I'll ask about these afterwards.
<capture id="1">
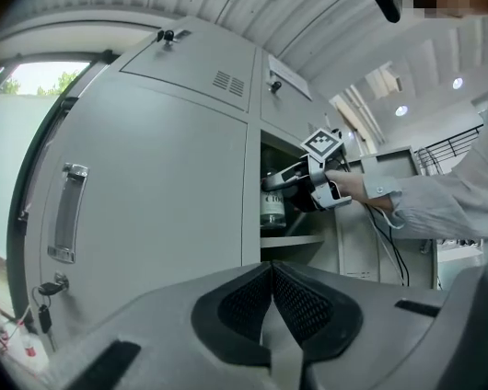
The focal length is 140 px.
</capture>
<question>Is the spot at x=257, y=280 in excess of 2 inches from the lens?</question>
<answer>Yes</answer>
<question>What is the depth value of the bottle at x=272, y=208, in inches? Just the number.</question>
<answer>11.2</answer>
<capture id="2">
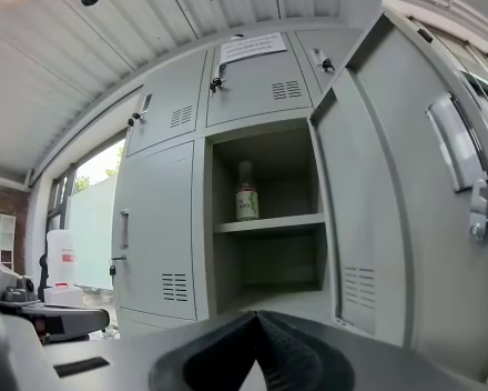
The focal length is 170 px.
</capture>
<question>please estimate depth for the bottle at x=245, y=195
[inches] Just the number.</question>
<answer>18.4</answer>
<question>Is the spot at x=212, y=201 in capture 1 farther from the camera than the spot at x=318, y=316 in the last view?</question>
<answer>No</answer>
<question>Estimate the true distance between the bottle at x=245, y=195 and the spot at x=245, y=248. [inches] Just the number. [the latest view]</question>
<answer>13.1</answer>
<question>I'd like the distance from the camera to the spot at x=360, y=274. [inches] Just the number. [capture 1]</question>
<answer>9.8</answer>
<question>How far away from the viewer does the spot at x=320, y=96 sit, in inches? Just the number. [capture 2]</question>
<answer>14.3</answer>
